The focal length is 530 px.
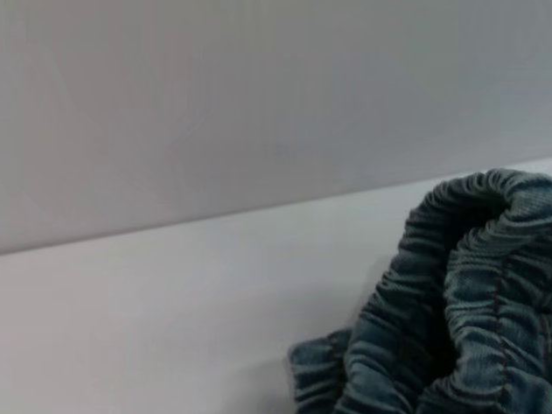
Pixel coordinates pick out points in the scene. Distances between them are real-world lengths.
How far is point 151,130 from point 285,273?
0.368 feet

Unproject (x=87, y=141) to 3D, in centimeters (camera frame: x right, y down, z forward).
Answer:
(-10.7, -3.7, 30.3)

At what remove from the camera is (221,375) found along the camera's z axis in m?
0.258

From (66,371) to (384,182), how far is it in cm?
24.0

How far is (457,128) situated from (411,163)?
3.8cm

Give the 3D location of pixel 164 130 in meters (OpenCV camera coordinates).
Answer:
(-0.065, -0.044, 0.308)

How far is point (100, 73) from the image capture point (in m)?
0.275

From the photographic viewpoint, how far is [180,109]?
0.986 feet

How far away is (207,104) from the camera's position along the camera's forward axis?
0.991 feet

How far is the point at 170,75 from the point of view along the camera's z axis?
0.931ft

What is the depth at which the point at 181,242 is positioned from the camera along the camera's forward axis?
0.328 m

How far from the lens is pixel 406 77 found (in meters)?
0.323

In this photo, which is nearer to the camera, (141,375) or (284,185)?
(141,375)

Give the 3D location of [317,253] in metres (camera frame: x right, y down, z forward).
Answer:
(0.024, 0.027, 0.312)

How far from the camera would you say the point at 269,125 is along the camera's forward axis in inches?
12.74

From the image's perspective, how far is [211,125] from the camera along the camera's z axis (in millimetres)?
313

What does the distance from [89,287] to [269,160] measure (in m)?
0.134

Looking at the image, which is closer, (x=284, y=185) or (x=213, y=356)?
(x=213, y=356)

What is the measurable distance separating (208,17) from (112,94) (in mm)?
66

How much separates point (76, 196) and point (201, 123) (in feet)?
0.301
